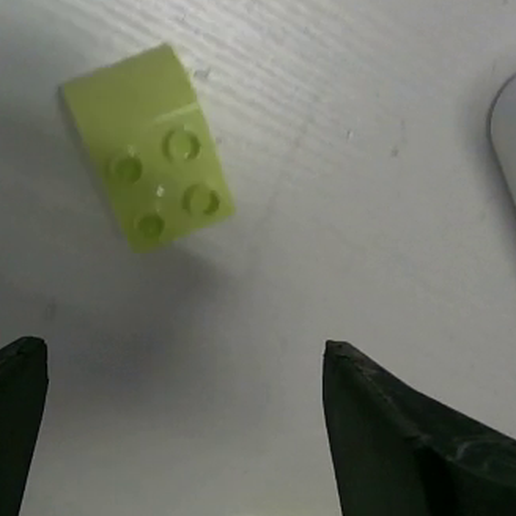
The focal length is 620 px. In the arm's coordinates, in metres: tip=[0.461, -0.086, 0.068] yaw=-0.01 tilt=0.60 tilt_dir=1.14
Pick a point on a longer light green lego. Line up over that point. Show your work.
Longer light green lego: at (137, 114)
Going straight down, the gripper lands at: (145, 287)
Error right in the image ≈ -0.004 m
Error up in the image ≈ 0.054 m
Image right, in the arm's axes = (cos(yaw), sin(yaw)) = (cos(-0.01), sin(-0.01)) = (1.000, -0.010)
Image up, in the arm's axes = (-sin(yaw), cos(yaw)) = (0.010, 1.000)
Move = error right × image right + error up × image up = -0.004 × (1.000, -0.010) + 0.054 × (0.010, 1.000) = (-0.003, 0.054) m
New position = tip + move = (0.461, -0.086) + (-0.003, 0.054) = (0.458, -0.032) m
Length of the move = √((-0.003)² + 0.054²) = 0.054 m
Lined up to begin with (within 0.02 m)? 0.054 ≥ 0.02, so no
